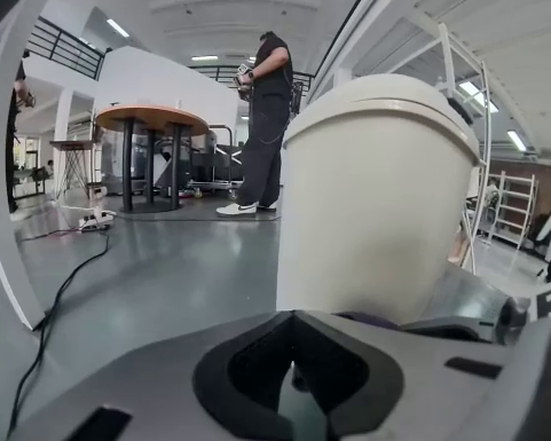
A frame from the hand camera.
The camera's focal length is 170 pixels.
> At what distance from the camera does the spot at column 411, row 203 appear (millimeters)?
Around 115 mm
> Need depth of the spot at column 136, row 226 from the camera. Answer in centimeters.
Around 90.3 cm
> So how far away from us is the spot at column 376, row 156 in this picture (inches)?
Around 4.7 in
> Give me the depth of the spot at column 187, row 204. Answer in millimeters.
Around 1662 mm
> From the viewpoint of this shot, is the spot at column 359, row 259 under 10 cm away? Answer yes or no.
No
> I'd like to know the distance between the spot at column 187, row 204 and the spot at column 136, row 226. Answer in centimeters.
Around 78.6 cm
